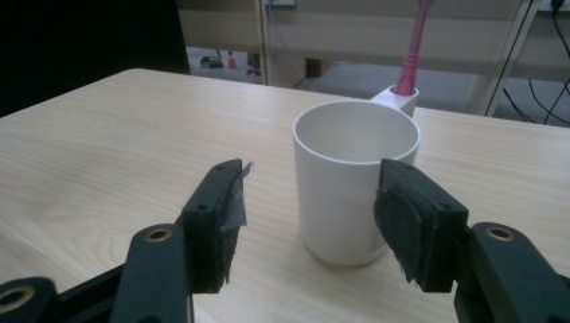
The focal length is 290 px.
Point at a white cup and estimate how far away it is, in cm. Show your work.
Location: (348, 132)
Edge pixels: (318, 256), (366, 102)
Span in pixels = sqrt((366 - 318)^2 + (256 - 102)^2) = 161 px
Physical span: about 11.4 cm
Depth = focal length * physical span / span in pixels = 290 * 11.4 / 161 = 20.5 cm
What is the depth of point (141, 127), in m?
0.401
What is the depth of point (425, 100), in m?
1.908
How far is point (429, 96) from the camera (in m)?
1.953
